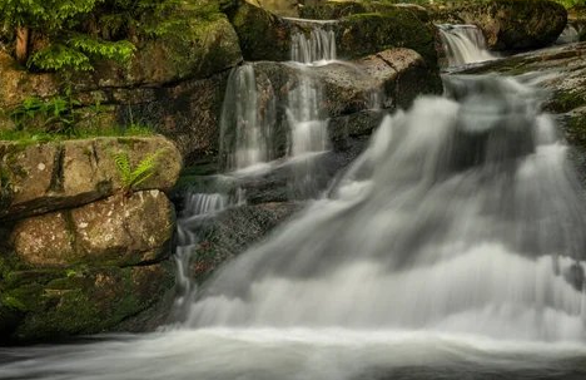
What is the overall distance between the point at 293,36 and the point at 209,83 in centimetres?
236

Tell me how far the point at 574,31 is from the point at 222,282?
43.4ft

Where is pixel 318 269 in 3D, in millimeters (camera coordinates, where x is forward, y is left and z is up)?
(6561, -297, -910)

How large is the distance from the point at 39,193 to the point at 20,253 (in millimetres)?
649

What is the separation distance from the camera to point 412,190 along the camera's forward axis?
7962 mm

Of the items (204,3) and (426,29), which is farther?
(426,29)

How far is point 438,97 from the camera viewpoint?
1010 cm

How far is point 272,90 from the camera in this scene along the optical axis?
28.4ft

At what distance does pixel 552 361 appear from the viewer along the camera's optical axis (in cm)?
446

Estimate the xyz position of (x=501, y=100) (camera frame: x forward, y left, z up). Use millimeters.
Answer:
(9961, -3663, 1561)

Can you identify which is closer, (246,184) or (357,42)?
(246,184)

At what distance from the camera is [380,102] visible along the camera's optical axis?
9.39 meters

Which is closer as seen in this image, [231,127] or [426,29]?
[231,127]

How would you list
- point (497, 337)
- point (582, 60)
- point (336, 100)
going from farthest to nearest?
point (582, 60) → point (336, 100) → point (497, 337)

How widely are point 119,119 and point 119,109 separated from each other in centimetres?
14

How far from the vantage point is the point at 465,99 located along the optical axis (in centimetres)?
1030

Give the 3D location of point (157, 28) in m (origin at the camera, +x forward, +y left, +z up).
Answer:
(7.86, 1.84, 2.19)

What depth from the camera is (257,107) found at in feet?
28.0

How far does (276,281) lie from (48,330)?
2369 millimetres

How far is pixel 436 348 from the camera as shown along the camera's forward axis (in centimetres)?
495

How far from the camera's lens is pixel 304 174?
8076mm

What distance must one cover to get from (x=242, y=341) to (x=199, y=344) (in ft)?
1.32

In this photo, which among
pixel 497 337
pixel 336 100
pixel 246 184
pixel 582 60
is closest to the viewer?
pixel 497 337
